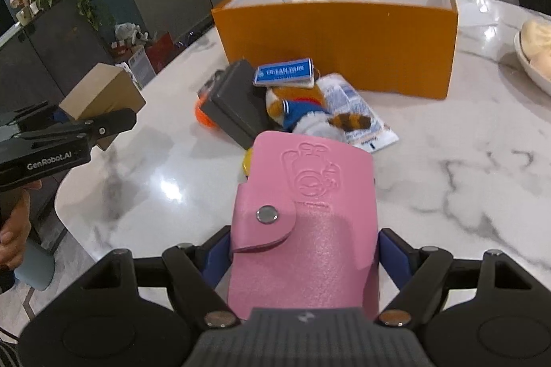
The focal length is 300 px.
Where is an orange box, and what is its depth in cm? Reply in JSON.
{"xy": [385, 25], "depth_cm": 27.8}
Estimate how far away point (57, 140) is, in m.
0.138
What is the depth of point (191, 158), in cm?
33.2
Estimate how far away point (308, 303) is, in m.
0.103
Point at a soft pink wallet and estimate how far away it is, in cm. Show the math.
Position in the image: (305, 214)
Edges: (231, 225), (377, 224)
Size in pixels = sqrt((377 - 231)^2 + (225 - 224)^2) = 146 px
Physical size: about 6.3 cm
Depth = focal length * physical size / size in pixels = 300 * 6.3 / 146 = 12.9 cm
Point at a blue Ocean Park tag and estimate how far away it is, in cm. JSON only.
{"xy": [290, 72], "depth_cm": 29.1}
